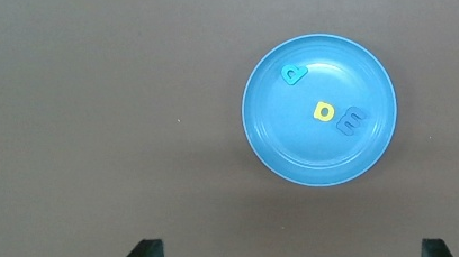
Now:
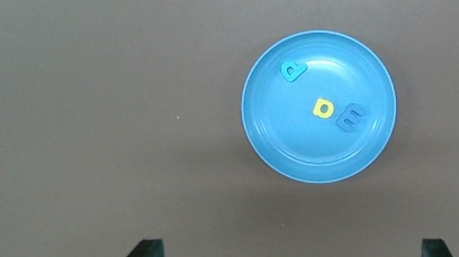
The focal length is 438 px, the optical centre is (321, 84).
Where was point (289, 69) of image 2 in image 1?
[290, 72]
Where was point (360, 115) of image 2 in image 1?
[361, 118]
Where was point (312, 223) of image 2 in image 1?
[312, 227]
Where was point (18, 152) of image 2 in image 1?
[19, 154]
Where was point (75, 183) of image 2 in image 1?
[76, 186]
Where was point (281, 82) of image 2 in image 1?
[282, 85]
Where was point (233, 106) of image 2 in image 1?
[234, 109]
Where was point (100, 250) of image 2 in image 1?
[100, 253]
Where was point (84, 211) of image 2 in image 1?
[85, 214]
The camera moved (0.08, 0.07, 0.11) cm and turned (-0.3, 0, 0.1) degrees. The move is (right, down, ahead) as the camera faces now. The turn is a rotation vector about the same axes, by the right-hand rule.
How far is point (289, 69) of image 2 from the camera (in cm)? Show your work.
In image 1: (290, 72)
Lens distortion: small
Without the rotation = (290, 72) rotated by (0.3, 0, -0.1) degrees = (290, 70)
Disparity in x = 290 − 289 = 1 px, too small to triangulate
Estimated depth ≈ 56.9 cm
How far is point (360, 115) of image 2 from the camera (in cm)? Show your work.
In image 1: (361, 118)
Lens distortion: small
Without the rotation = (361, 118) rotated by (0.3, 0, -0.1) degrees = (361, 116)
Disparity in x = 361 − 360 = 1 px, too small to triangulate
Estimated depth ≈ 57.4 cm
